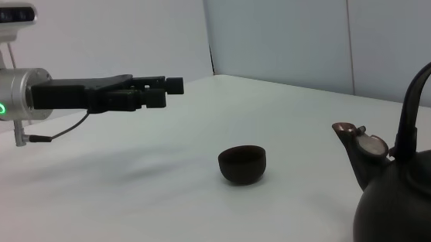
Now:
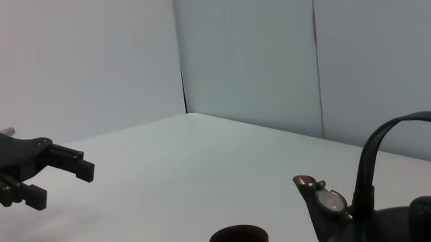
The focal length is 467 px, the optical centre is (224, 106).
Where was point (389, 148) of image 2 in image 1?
[422, 102]
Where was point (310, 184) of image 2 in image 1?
[350, 130]
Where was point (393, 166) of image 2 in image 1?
[427, 119]
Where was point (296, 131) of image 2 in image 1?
[326, 89]
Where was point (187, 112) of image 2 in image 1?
[215, 74]
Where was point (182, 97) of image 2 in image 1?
[209, 59]
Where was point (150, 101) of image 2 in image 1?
[178, 63]
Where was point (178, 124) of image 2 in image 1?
[206, 85]
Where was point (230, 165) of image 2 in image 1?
[261, 122]
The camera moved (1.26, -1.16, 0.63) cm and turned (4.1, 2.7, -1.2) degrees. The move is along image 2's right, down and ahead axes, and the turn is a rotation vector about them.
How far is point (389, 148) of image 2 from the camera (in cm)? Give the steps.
In image 1: (422, 102)
Lens distortion: small
Corrected for the turn = (422, 102) rotated by (-4.1, -2.7, 1.2) degrees = (397, 139)
Parallax in y = 139 - 148 = -9 px, too small to triangulate
Depth by eye ≈ 67.1 cm
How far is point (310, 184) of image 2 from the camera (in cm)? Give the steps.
In image 1: (350, 130)
Lens distortion: small
Corrected for the turn = (350, 130) rotated by (-4.1, -2.7, 1.2) degrees = (327, 166)
Parallax in y = 166 - 184 = -18 px
Pixels from centre = 166 - 106 = 60 px
Depth = (focal length × move down - pixels from centre × move ahead) / parallax = (467 × (-1.16) - 60 × 0.63) / (-18) = (-541.72 - 37.8) / (-18) = -579.52 / (-18) = 32.2 cm
